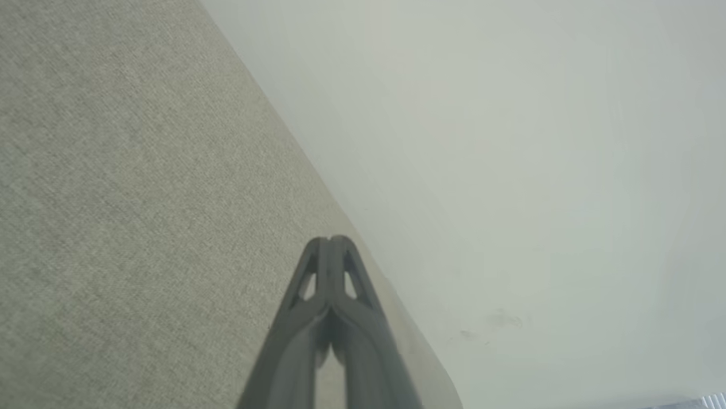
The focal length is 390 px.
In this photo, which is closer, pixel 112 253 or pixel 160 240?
pixel 112 253

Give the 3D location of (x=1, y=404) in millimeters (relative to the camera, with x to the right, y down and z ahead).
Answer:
(-122, 67, 117)

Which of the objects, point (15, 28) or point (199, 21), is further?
point (199, 21)

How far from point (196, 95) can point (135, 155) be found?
0.09m

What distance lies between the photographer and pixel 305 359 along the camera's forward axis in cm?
7.0

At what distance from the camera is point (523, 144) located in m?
0.66

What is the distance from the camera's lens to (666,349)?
0.94 meters

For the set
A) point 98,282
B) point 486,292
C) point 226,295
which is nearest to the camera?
point 98,282

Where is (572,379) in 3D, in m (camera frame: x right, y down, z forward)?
(0.558, 0.467, 1.026)

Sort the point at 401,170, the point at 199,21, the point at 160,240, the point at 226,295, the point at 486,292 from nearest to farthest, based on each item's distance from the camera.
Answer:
the point at 160,240
the point at 226,295
the point at 199,21
the point at 401,170
the point at 486,292

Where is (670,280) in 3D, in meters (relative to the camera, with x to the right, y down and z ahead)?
(0.643, 0.159, 0.812)

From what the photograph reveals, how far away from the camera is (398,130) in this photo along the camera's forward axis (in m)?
0.65

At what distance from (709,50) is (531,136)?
26.3 centimetres

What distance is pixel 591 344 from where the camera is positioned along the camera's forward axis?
0.94 m

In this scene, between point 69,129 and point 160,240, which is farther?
point 160,240

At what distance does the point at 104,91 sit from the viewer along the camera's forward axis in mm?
199

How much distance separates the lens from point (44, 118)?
0.16m

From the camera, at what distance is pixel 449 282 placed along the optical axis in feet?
2.76

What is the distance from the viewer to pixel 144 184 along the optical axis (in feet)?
0.66

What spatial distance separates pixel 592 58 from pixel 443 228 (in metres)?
0.36

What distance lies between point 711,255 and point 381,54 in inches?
30.02

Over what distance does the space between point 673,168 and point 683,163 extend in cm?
1.5

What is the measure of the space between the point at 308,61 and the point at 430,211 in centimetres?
34.4
